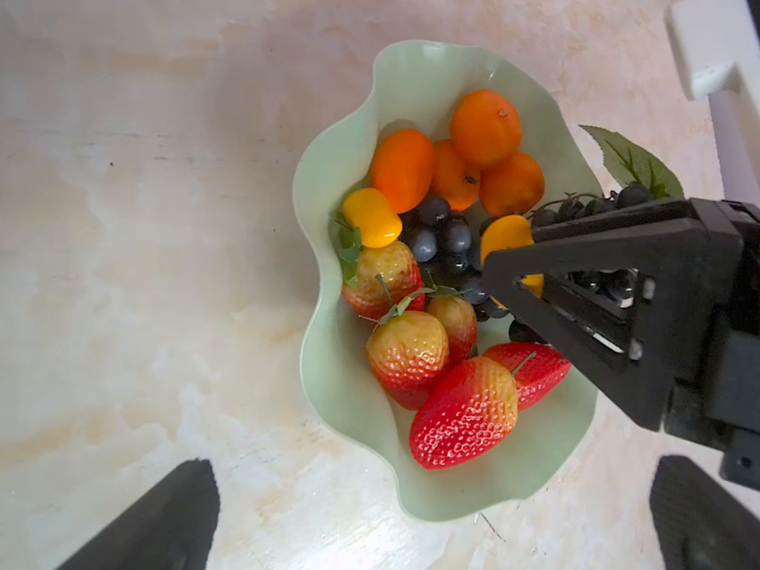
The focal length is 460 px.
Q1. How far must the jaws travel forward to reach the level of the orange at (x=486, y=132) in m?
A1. approximately 0.190 m

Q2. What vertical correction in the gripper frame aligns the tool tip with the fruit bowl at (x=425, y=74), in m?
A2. up: 0.043 m

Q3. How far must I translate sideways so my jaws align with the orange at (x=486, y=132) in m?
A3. right: 0.034 m

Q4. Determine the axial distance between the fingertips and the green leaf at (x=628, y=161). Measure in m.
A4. approximately 0.197 m

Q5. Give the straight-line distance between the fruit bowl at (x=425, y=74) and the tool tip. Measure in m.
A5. approximately 0.193 m

